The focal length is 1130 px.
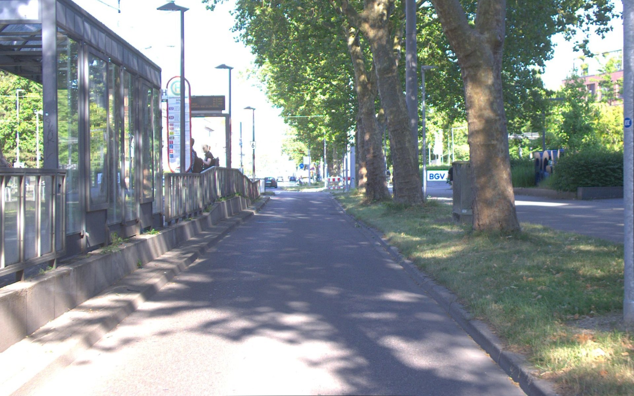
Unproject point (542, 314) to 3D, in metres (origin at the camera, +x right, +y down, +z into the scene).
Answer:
(1.93, 1.02, 9.60)

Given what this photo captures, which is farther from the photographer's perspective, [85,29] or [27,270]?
[85,29]

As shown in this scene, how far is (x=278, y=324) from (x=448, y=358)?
229 centimetres

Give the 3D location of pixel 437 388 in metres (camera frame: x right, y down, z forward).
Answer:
(0.85, 1.33, 7.81)

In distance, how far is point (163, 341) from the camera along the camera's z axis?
32.5 ft

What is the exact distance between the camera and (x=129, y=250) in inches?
529

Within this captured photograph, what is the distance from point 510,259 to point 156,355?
22.8 ft

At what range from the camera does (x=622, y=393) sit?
669cm

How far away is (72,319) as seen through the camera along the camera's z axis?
10.1 metres

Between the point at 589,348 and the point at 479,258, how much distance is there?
730cm

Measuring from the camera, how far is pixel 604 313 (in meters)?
9.77

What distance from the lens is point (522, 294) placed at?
11600 millimetres

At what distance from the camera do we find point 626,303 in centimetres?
995

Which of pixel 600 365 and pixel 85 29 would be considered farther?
pixel 85 29

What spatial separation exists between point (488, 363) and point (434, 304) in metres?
3.68

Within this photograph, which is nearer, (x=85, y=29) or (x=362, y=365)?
(x=362, y=365)

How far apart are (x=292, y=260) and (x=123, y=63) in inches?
183

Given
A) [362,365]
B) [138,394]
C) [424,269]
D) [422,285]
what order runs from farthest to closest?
[424,269] → [422,285] → [362,365] → [138,394]

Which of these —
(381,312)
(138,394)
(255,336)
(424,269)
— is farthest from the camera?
(424,269)

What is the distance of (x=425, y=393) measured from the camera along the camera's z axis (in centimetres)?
775

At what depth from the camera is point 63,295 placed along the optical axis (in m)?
10.1

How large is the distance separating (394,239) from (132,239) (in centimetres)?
822

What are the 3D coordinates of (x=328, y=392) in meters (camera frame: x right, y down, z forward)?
(0.09, 1.33, 7.64)
